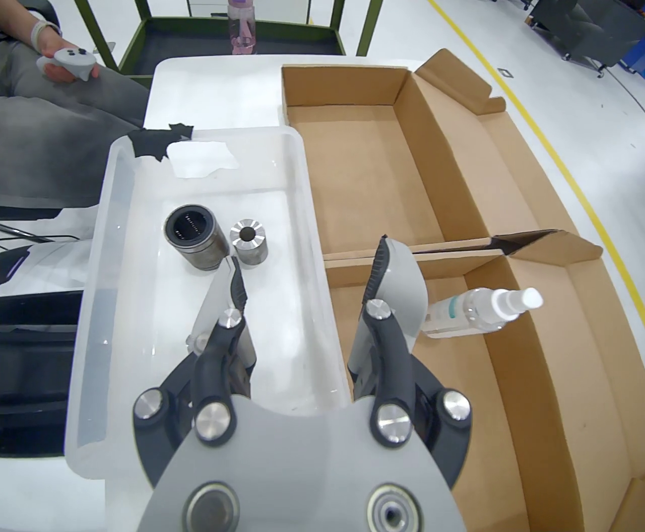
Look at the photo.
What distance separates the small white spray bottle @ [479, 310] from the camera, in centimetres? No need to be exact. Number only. 20
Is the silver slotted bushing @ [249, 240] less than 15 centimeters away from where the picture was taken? No
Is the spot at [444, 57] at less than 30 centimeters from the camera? No
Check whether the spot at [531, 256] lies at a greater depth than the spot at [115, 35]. No
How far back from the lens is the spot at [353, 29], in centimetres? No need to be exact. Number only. 173
